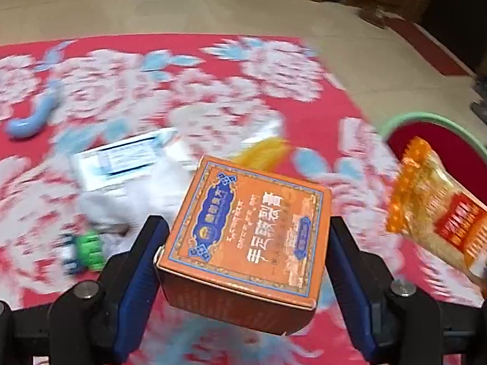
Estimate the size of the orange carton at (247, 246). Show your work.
Real span ≈ 4.8 cm
Edge pixels: (172, 227), (324, 267)
Apparent span = sqrt((324 - 172)^2 + (267 - 227)^2) = 157 px
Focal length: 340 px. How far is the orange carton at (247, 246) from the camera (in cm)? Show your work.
Depth = focal length * real span / apparent span = 340 * 4.8 / 157 = 10.4 cm
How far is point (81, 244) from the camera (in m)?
0.20
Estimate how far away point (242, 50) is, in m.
0.44
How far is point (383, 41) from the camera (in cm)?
207.0
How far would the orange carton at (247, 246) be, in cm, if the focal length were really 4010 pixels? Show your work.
Depth = focal length * real span / apparent span = 4010 * 4.8 / 157 = 122.6 cm
